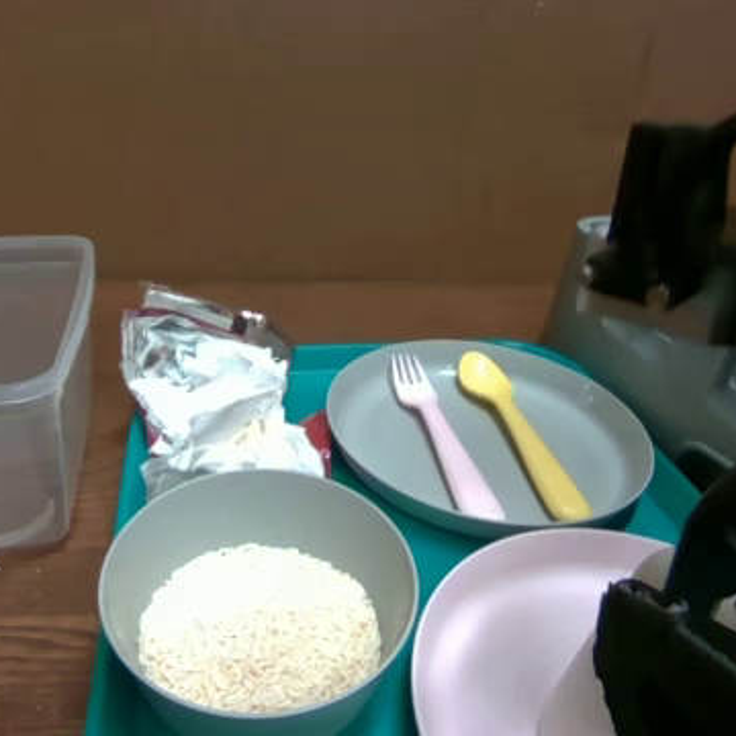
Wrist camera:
If you had to nudge the foil wrapper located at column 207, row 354 out of the gripper's reach, which direction, left or right, in the camera frame would you nudge it? Left.
If the photo were rotated a quarter turn clockwise, would the foil wrapper end up nearer the top or bottom? Top.
